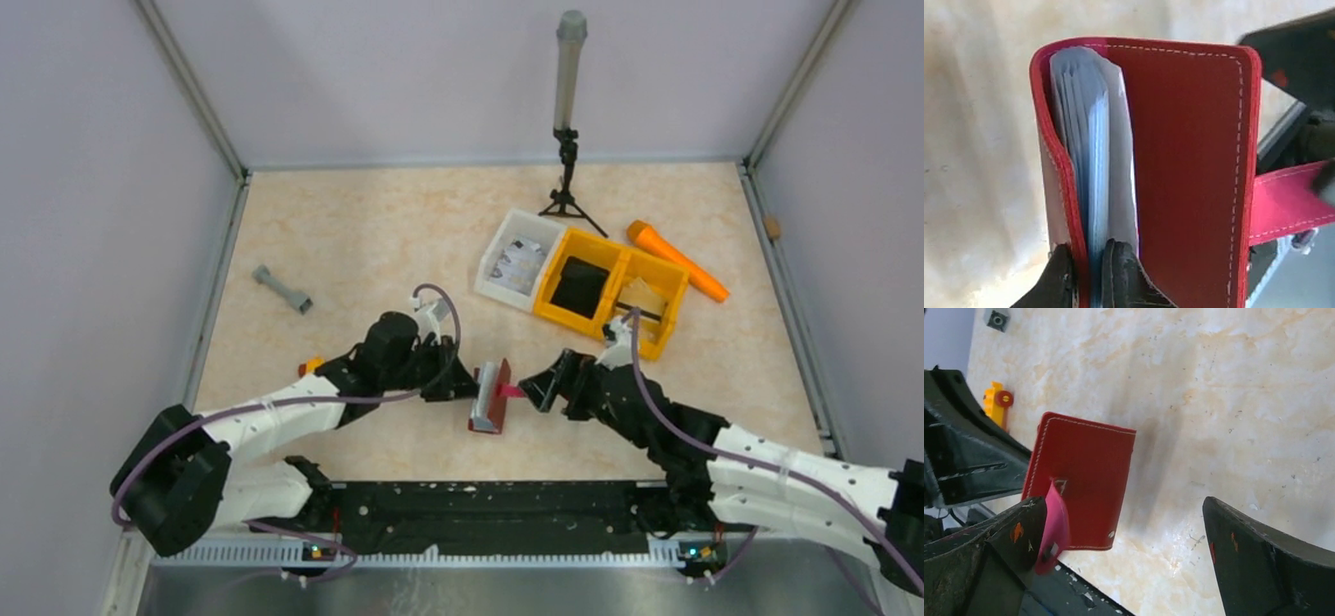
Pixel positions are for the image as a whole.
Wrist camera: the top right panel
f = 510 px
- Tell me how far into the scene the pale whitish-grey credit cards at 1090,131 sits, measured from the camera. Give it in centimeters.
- Roughly 12.6cm.
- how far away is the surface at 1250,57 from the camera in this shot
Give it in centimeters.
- Roughly 13.3cm.
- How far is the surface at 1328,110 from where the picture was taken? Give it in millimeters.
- Roughly 257mm.
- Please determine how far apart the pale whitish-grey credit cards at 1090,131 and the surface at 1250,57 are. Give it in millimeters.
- Roughly 45mm.
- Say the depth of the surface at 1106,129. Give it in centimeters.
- Roughly 12.7cm.
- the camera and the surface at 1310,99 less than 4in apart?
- No.
